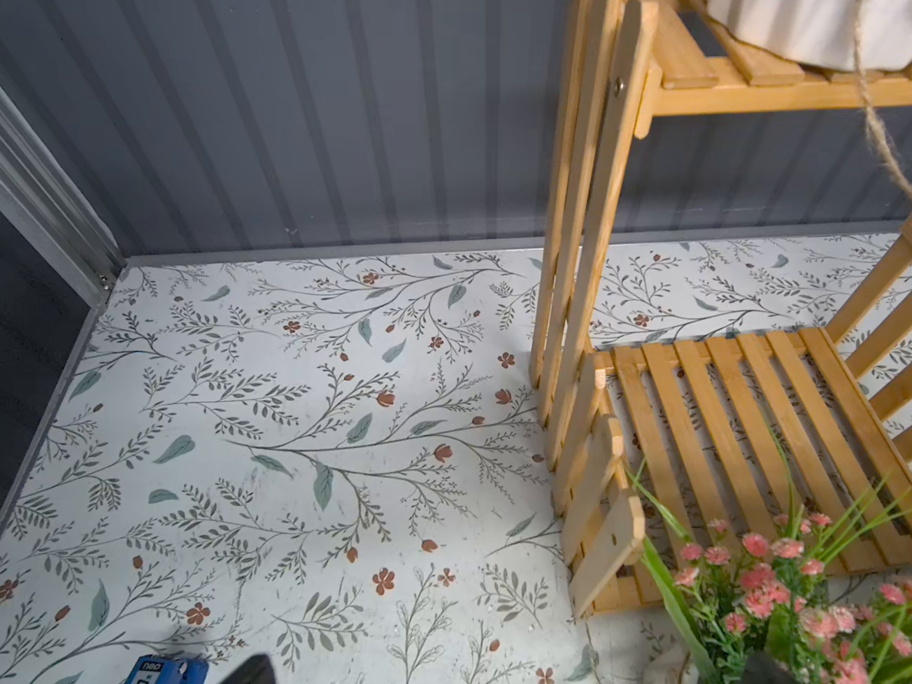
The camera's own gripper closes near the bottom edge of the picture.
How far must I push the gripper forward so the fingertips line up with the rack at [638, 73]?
12.4 cm
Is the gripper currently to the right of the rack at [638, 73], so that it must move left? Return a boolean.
false
